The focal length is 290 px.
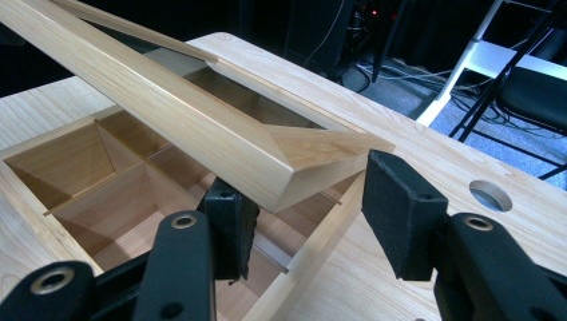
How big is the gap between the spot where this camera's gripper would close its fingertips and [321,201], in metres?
0.121

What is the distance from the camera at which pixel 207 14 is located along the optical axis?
1.347 m

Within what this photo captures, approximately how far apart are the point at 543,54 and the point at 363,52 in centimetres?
88.6

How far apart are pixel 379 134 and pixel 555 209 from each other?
0.735 ft

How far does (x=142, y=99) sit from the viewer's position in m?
0.093

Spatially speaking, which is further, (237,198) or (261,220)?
(261,220)

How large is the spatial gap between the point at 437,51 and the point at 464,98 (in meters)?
0.340

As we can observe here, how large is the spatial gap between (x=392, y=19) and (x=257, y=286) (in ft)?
4.862

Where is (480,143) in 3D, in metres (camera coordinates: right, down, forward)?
(0.986, -0.081, 1.439)

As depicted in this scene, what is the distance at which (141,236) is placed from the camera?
0.824ft

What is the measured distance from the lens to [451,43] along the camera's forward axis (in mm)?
1753

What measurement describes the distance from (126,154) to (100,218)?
0.054 metres

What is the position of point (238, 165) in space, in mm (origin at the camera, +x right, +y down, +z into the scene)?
(-12, 1, 79)

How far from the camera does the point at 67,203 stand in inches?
7.52

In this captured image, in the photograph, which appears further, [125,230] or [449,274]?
[125,230]

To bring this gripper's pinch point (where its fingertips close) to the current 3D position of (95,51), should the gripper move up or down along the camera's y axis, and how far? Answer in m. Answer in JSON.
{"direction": "up", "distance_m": 0.045}

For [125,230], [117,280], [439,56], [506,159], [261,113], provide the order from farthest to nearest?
[439,56] → [506,159] → [261,113] → [125,230] → [117,280]

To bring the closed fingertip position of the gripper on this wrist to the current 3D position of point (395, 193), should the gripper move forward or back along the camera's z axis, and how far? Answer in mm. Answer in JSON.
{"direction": "back", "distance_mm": 32}

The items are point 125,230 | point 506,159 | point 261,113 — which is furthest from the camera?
point 506,159

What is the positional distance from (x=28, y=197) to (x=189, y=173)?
0.396 feet

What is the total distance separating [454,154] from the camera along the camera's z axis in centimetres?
40.1

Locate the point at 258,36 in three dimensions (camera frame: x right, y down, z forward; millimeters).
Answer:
(-127, -641, 1508)

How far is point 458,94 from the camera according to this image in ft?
5.855

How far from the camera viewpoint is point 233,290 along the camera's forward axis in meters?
0.230

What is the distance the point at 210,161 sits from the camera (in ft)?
0.275

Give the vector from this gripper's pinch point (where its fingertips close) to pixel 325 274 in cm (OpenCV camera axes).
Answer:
(2.8, 9.4, 14.1)

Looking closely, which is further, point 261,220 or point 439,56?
point 439,56
